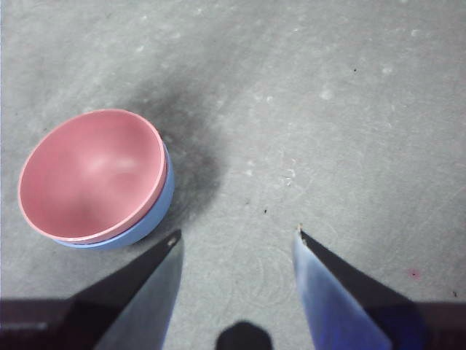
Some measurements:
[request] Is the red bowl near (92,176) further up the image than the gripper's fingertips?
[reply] Yes.
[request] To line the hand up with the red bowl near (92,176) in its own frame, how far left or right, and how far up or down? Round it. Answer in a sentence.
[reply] To center the red bowl near (92,176) on the tool axis, the gripper moves 18 centimetres to the left and 8 centimetres down.
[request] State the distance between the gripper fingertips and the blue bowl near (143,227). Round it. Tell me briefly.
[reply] approx 21 centimetres
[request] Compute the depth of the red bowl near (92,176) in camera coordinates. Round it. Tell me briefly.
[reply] Around 40 centimetres.
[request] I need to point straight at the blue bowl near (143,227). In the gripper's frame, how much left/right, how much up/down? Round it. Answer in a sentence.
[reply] Move the gripper 9 centimetres to the left and 9 centimetres down.
